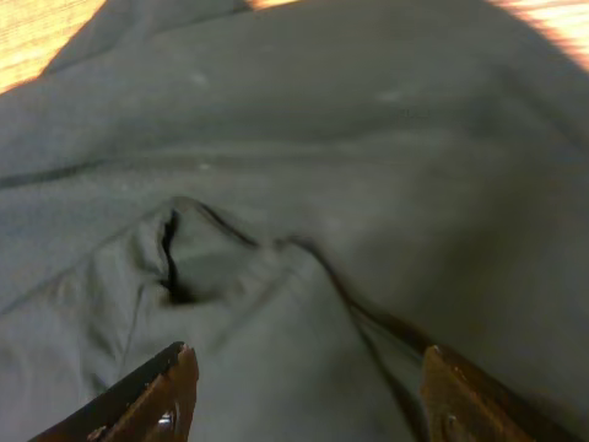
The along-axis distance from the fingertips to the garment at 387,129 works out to 9.4 cm.
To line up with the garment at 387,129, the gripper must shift right.
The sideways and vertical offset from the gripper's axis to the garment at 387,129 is 3.2 cm right and 3.7 cm up.
